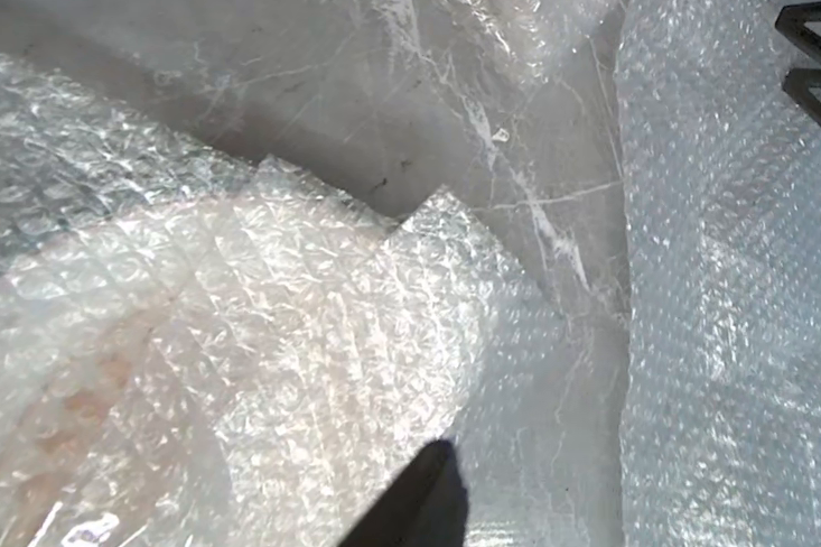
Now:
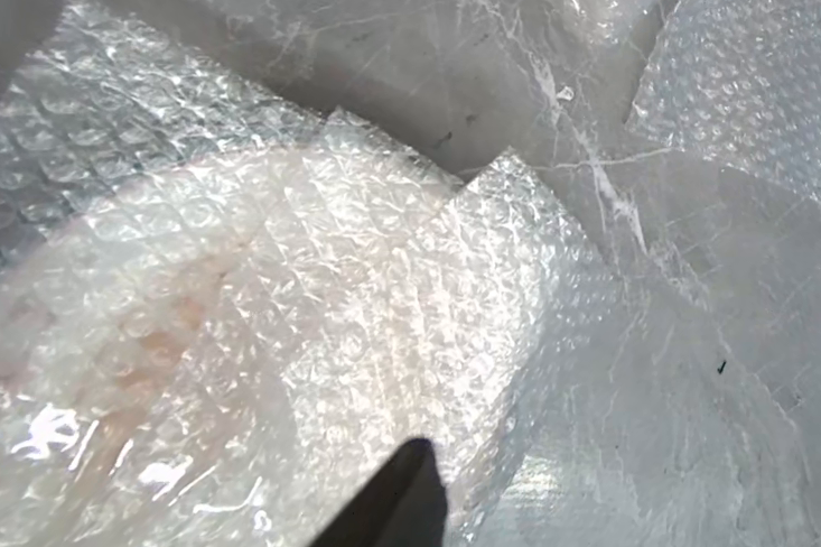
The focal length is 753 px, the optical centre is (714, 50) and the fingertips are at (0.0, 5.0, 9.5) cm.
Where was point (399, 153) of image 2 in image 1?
[332, 197]
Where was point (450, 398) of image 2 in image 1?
[391, 443]
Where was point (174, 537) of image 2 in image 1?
out of view
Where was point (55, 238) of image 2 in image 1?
out of view
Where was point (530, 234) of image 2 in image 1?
[467, 271]
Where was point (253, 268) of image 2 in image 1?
[183, 320]
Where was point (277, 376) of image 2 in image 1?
[209, 429]
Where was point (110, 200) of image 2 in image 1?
[33, 257]
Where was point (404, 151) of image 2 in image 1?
[338, 196]
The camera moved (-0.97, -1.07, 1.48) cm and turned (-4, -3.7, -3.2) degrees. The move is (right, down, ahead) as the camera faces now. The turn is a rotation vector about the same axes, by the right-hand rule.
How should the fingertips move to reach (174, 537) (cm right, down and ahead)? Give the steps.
Same point in image 1: out of view, so can't triangulate
Depth by eye ~ 21.4 cm
Right of the camera ~ -15.4 cm
Down from the camera ~ 13.0 cm
From the fingertips = (right, down, depth) - fingertips = (-15.4, 13.0, 21.4) - (0.0, 5.0, 9.5) = (-15.4, 8.0, 11.9) cm
Would closing now pinch that exact spot? no
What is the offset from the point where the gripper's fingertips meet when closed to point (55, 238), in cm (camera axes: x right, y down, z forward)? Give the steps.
Same point in image 1: out of view, so can't triangulate
Depth by eye ~ 21.9 cm
Right of the camera ~ -19.2 cm
Down from the camera ~ 5.1 cm
From the fingertips = (right, down, depth) - fingertips = (-19.2, 5.1, 21.9) - (0.0, 5.0, 9.5) = (-19.2, 0.1, 12.4) cm
Would closing now pinch that exact spot? no
